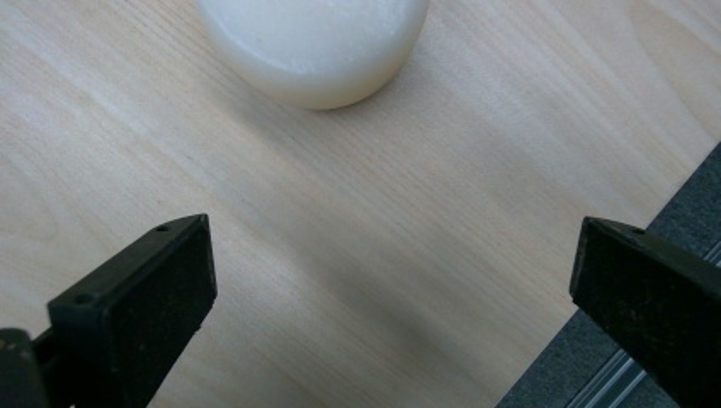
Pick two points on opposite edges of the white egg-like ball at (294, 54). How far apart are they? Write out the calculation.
Physical size ~ 4.8 cm
Edge pixels: (227, 54), (408, 54)
Size in pixels = 408 - 227 = 181 px
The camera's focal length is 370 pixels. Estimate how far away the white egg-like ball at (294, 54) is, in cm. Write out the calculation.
Distance from the camera = focal length * physical size / size in pixels = 370 * 4.8 / 181 = 9.8 cm
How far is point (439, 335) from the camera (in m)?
0.139
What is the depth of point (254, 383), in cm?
14.1
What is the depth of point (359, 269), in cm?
13.7
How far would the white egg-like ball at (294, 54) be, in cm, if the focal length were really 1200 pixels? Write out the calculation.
Distance from the camera = focal length * physical size / size in pixels = 1200 * 4.8 / 181 = 31.8 cm
